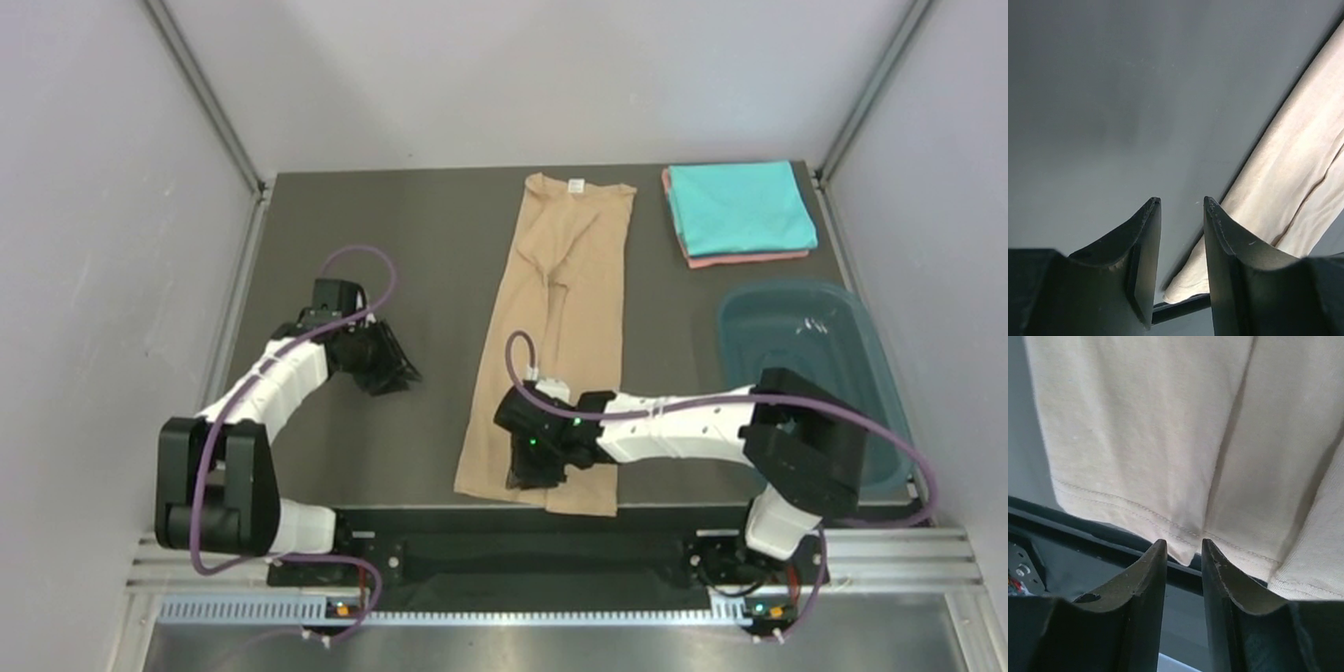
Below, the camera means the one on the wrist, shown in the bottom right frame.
How close are the fingertips to the hem at pixel (1185, 558), distance-wise? (Unit: centimetres) Just the number. 2
